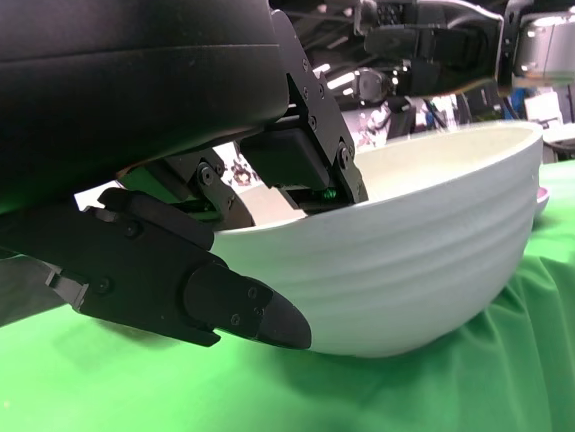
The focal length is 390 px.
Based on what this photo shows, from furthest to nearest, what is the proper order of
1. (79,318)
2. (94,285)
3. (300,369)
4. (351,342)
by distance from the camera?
(79,318) → (300,369) → (351,342) → (94,285)

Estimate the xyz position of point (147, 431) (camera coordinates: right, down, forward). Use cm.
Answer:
(-6.9, 10.7, 19.2)

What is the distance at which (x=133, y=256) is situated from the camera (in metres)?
0.098

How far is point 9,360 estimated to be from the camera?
351mm

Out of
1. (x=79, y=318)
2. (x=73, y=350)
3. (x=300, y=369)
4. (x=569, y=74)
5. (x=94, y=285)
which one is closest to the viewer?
(x=94, y=285)

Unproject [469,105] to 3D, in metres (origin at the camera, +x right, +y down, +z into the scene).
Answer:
(1.386, -0.841, 2.926)

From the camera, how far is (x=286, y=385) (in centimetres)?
20.2

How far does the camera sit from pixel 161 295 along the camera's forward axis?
10.3 centimetres

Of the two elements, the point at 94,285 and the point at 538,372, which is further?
the point at 538,372

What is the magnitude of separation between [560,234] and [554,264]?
0.063 meters

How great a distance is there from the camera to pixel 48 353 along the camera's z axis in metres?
0.345

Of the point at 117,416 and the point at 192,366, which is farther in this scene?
the point at 192,366

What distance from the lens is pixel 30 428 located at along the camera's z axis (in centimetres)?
22.4

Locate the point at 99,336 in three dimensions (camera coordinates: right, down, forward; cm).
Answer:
(-17.1, 11.0, 35.8)

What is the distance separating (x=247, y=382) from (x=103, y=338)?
0.196 m

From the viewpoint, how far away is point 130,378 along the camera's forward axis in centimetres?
25.6

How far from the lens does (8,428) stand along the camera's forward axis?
0.230 m

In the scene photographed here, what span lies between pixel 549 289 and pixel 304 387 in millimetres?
169

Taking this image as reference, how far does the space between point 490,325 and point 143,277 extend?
0.179m

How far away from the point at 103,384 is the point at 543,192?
42.1 centimetres

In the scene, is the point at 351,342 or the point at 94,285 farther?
the point at 351,342

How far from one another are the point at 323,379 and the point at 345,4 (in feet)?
19.200

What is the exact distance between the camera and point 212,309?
0.365 ft
